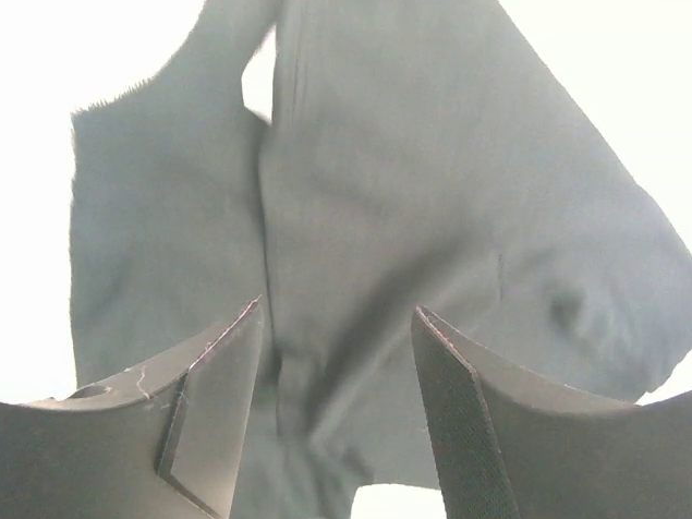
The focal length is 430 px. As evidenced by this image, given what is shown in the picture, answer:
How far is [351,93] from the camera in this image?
0.213m

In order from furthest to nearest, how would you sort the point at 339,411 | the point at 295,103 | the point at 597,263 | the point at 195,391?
the point at 597,263 → the point at 339,411 → the point at 295,103 → the point at 195,391

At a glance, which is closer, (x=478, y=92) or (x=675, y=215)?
(x=478, y=92)

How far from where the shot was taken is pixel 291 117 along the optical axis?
0.677 feet

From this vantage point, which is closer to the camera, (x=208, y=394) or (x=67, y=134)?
(x=208, y=394)

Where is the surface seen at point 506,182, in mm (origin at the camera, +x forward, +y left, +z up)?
(280, -104, 50)

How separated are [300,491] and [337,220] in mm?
227

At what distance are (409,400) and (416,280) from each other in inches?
4.39

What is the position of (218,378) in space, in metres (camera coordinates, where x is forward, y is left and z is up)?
(0.099, 0.030, -0.028)

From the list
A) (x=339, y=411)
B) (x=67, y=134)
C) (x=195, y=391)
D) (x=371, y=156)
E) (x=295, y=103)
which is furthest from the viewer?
(x=339, y=411)

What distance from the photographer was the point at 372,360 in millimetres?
301

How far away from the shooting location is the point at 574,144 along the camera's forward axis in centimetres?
29.0

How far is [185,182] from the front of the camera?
7.86 inches

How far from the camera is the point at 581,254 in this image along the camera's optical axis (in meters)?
0.345

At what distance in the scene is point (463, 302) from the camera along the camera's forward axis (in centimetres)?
31.4

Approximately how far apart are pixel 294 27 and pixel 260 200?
81mm

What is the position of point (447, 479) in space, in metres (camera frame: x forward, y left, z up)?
(0.102, -0.024, -0.053)

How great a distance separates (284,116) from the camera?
0.205m

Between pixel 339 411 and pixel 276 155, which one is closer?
pixel 276 155

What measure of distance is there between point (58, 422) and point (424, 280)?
0.255 metres

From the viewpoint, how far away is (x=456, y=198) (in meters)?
0.269

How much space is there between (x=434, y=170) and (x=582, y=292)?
0.206m

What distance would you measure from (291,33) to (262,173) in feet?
0.213
